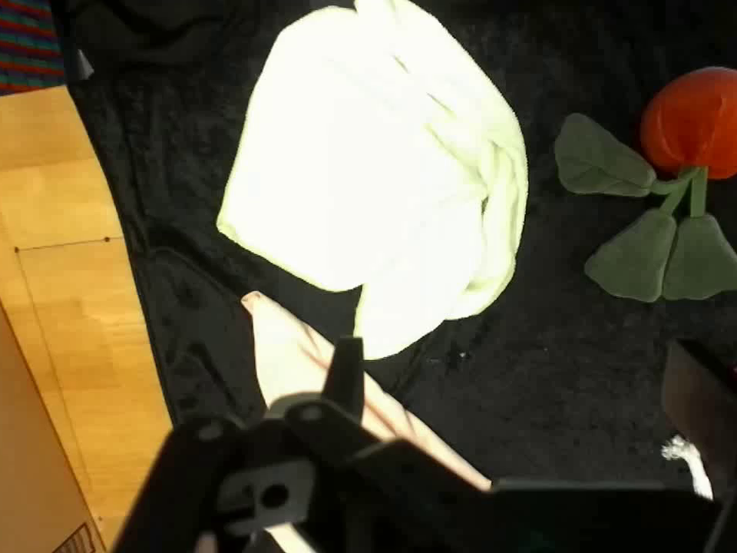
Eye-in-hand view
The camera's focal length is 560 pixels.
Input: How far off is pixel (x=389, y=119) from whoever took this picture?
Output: 46.1 cm
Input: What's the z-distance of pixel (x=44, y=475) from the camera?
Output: 60.0 cm
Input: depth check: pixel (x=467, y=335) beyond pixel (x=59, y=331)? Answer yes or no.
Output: No
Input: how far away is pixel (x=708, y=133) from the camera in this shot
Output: 37.4 cm
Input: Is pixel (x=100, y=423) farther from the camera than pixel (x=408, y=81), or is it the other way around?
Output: Pixel (x=100, y=423)
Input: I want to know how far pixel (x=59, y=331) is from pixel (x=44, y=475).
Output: 14.8 cm
